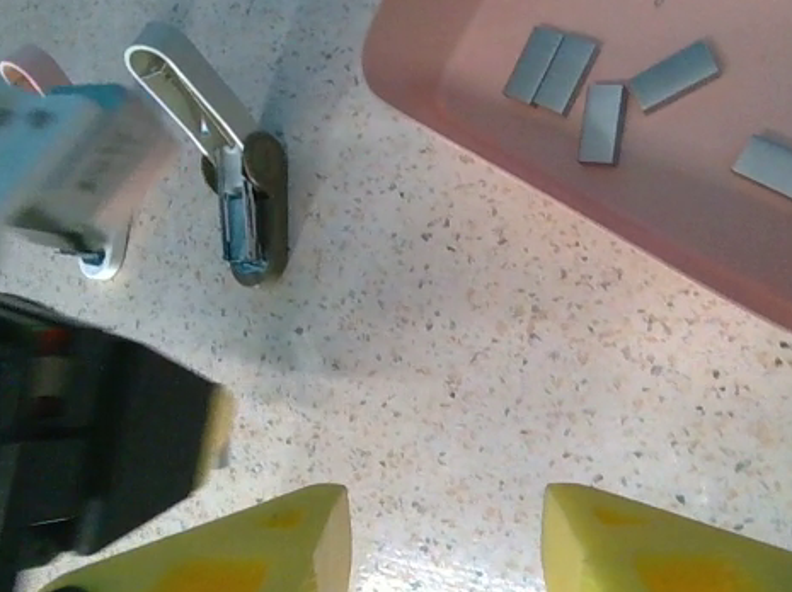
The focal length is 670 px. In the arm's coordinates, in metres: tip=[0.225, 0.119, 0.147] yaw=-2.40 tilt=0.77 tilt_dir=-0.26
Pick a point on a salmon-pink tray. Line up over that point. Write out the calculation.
Salmon-pink tray: pixel (450, 92)
Spot straight below the gripper: (645, 438)
Gap right in the image ≈ -0.065 m
Gap up in the image ≈ 0.129 m
Image right, in the arm's axes = (cos(yaw), sin(yaw)) = (cos(-2.40), sin(-2.40)) = (-0.737, -0.675)
Image up, in the arm's axes = (-sin(yaw), cos(yaw)) = (0.675, -0.737)
Move = gap right · image right + gap up · image up = -0.065 · (-0.737, -0.675) + 0.129 · (0.675, -0.737) = (0.135, -0.051) m
Target = tip + move = (0.225, 0.119) + (0.135, -0.051) = (0.360, 0.068) m
Distance to move = √(0.135² + (-0.051)²) = 0.144 m
Already lined up (within 0.02 m)? 0.144 ≥ 0.02, so no
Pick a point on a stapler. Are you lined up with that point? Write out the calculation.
Stapler: pixel (220, 162)
Spot straight below the gripper: (645, 438)
Gap right in the image ≈ -0.166 m
Gap up in the image ≈ 0.112 m
Image right, in the arm's axes = (cos(yaw), sin(yaw)) = (cos(-2.40), sin(-2.40)) = (-0.737, -0.675)
Image up, in the arm's axes = (-sin(yaw), cos(yaw)) = (0.675, -0.737)
Move = gap right · image right + gap up · image up = -0.166 · (-0.737, -0.675) + 0.112 · (0.675, -0.737) = (0.198, 0.030) m
Target = tip + move = (0.225, 0.119) + (0.198, 0.030) = (0.423, 0.149) m
Distance to move = √(0.198² + 0.030²) = 0.200 m
Lined up (within 0.02 m)? 0.200 ≥ 0.02, so no
